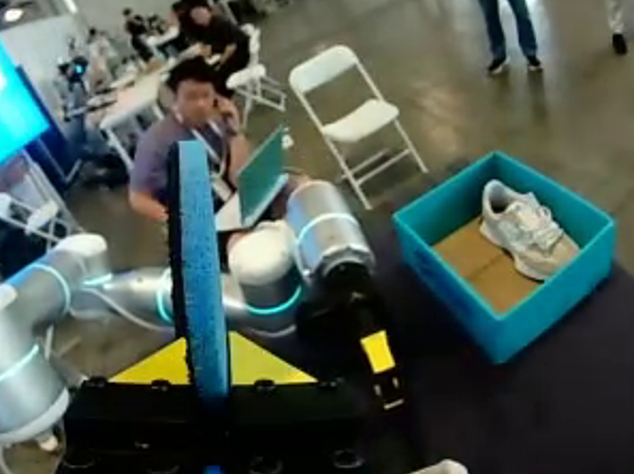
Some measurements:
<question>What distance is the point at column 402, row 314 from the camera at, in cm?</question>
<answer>92.7cm</answer>
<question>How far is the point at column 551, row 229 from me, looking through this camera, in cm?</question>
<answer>79.2cm</answer>
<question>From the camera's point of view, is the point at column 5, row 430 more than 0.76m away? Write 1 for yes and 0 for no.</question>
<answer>0</answer>
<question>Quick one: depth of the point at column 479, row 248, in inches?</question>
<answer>38.1in</answer>
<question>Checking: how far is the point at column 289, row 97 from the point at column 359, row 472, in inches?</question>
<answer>178.9in</answer>
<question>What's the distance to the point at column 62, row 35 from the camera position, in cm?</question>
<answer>507.7cm</answer>
